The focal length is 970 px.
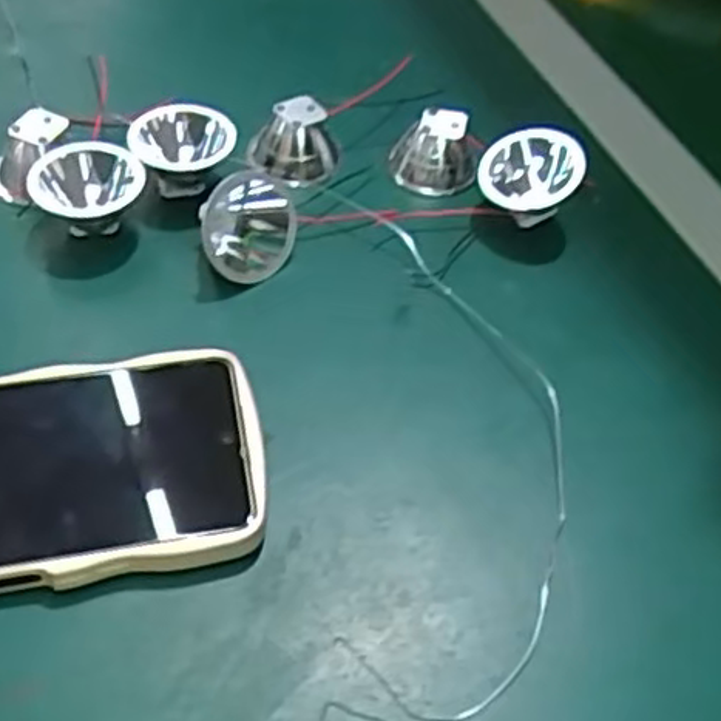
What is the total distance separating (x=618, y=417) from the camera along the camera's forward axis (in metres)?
0.365

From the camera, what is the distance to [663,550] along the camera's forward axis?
0.332 m

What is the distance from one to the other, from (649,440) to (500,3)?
326mm

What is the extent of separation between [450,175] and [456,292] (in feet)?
0.237

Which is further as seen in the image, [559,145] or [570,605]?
[559,145]

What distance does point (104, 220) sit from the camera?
1.321 feet

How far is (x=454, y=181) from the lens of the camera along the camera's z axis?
0.445 metres

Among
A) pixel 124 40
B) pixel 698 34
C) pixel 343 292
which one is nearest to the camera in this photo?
pixel 343 292

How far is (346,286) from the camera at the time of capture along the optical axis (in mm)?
402

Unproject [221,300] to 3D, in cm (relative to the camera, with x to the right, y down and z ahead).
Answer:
(-5.6, -2.4, 39.4)

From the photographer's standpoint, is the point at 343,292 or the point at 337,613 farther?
the point at 343,292

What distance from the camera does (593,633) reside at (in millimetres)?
311

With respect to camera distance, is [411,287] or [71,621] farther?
[411,287]

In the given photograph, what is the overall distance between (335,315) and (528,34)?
0.878 feet

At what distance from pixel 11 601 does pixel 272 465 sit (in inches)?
3.61

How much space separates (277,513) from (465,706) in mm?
87

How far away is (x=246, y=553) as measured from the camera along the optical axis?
31.7 centimetres

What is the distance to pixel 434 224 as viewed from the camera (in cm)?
42.2

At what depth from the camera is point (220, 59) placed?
528 millimetres

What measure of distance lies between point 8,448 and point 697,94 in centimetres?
49.9

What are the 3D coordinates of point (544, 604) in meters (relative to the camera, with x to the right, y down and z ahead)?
(0.060, 0.079, 0.316)

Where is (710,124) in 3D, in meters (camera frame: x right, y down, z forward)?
(0.236, -0.159, 0.637)

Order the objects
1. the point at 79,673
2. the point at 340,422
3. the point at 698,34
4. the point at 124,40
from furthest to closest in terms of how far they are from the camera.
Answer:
the point at 698,34 > the point at 124,40 > the point at 340,422 > the point at 79,673
